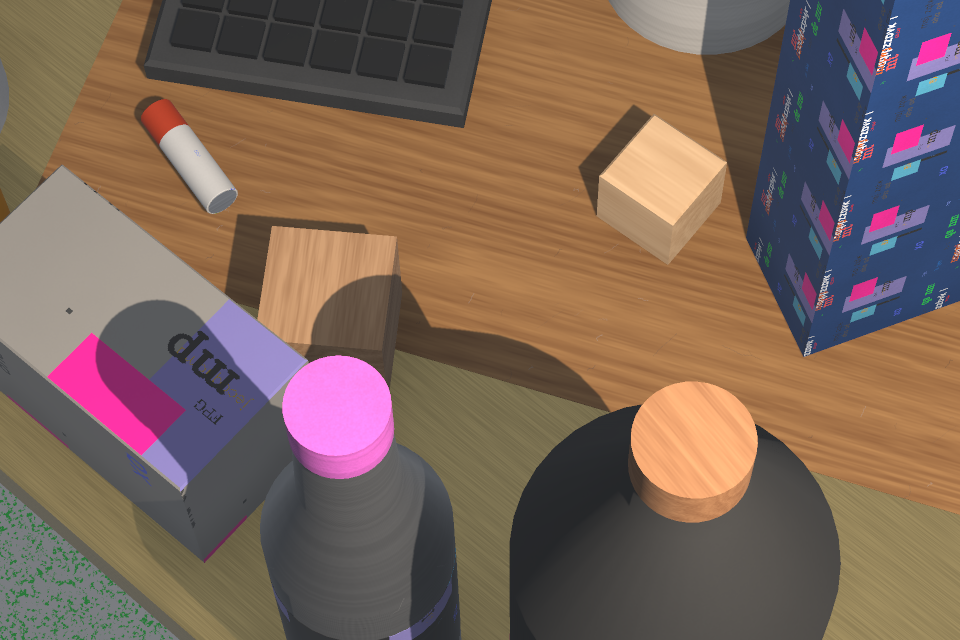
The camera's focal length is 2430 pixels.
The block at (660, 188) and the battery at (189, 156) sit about 18 centimeters from each other.
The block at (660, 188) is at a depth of 92 centimeters.
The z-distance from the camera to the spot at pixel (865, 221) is 83 centimeters.
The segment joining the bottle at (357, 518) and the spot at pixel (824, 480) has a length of 26 centimeters.
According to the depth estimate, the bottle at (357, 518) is 70 centimeters from the camera.
